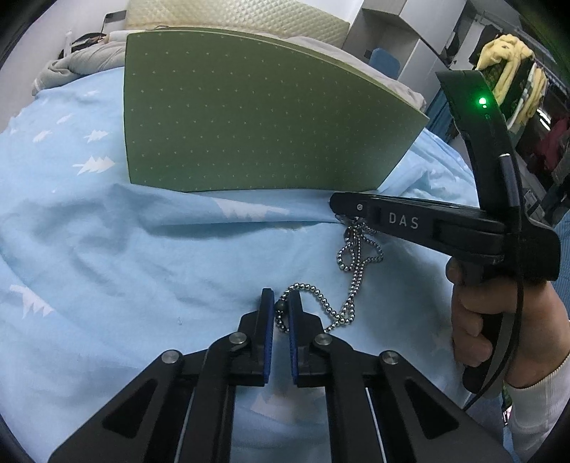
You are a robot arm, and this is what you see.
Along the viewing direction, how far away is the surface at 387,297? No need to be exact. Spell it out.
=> One hundred forty millimetres.
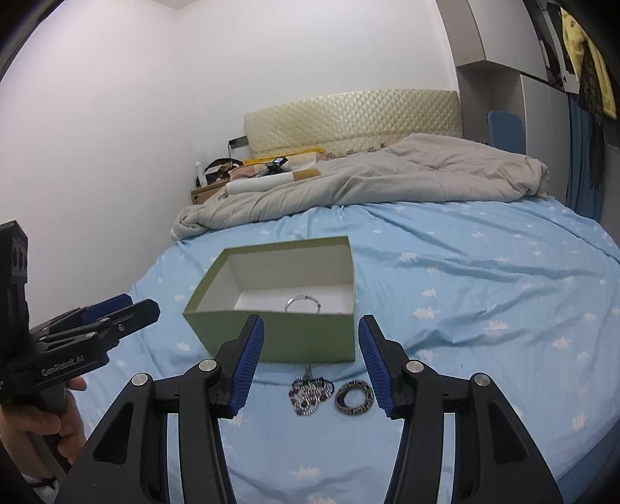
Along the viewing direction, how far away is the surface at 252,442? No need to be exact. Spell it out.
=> Two hundred twenty-nine millimetres.
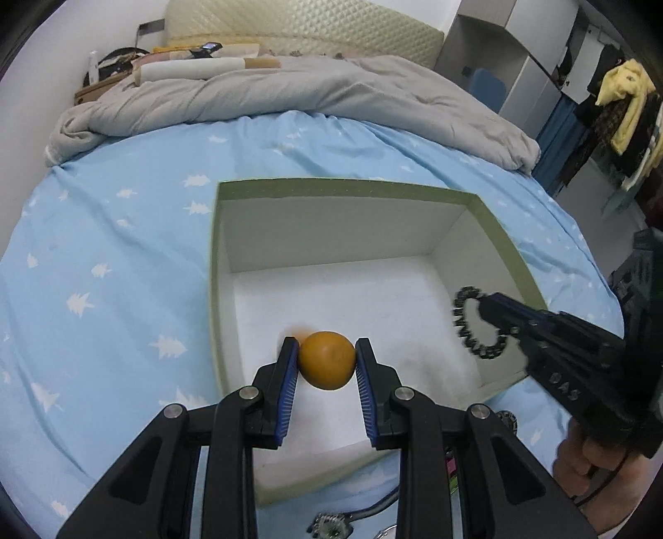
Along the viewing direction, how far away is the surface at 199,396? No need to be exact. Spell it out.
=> One hundred seventy-one millimetres.
